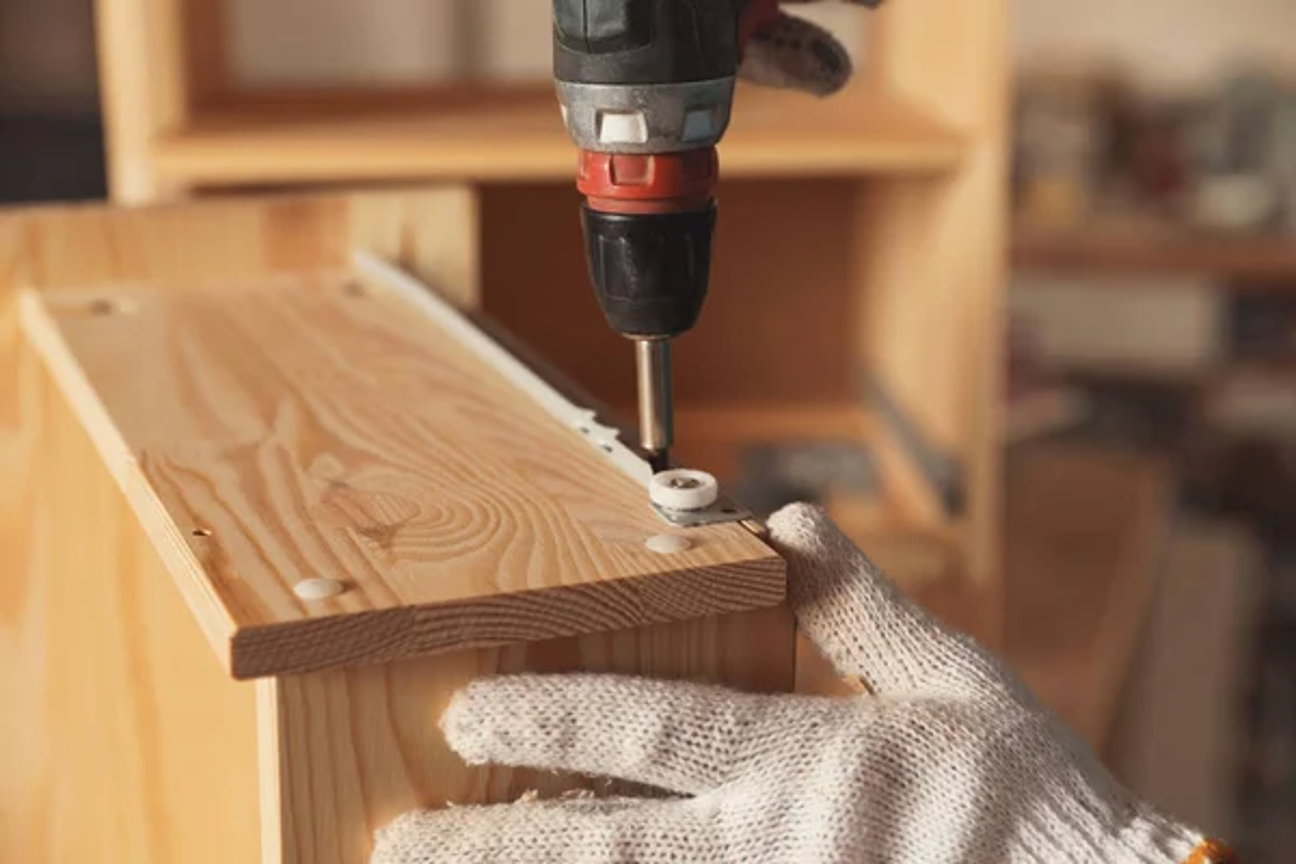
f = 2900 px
Find out if the red ring on drill is farther than 56 inches from the camera
a: Yes
b: No
b

I'd like the distance from the camera to the wooden plank near (538, 141).
a: 58.6 inches
b: 89.2 inches
c: 135.9 inches
a

From the camera, how far is the glove finger near (605, 726)?
a: 16.9 inches
b: 9.3 inches
c: 5.1 inches
d: 30.8 inches
d

Compare the depth of the drill bit and the spot at pixel (3, 692); which is closer to the camera?
a: the drill bit
b: the spot at pixel (3, 692)
a

In three-dimensional space, how far apart are the glove finger near (605, 726) and the spot at pixel (143, 409)?
a: 13.8 inches
b: 8.4 inches
c: 22.8 inches
d: 5.1 inches
b

Does the spot at pixel (973, 63) appear deeper in the image than the spot at pixel (143, 409)?
a: Yes
b: No
a

